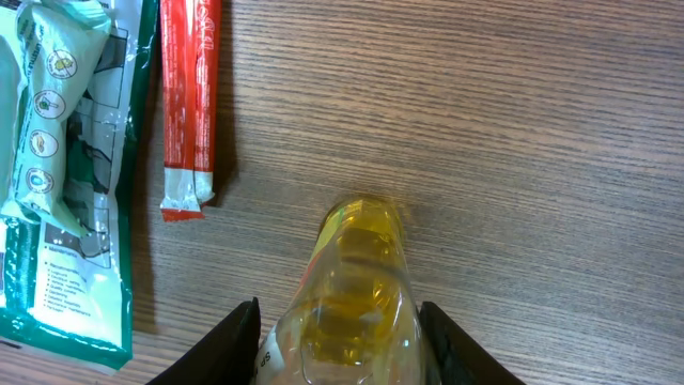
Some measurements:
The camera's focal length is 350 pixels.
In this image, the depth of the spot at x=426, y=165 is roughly 0.182 m.
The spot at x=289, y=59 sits 0.175 m from the camera.
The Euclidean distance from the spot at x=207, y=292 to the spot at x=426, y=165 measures 0.157 m.
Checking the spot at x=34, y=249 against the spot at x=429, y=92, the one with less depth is the spot at x=429, y=92.
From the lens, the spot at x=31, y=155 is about 0.163 m away.
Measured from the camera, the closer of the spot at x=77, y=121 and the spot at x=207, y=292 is the spot at x=77, y=121.
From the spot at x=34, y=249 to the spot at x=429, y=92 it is 0.254 m.
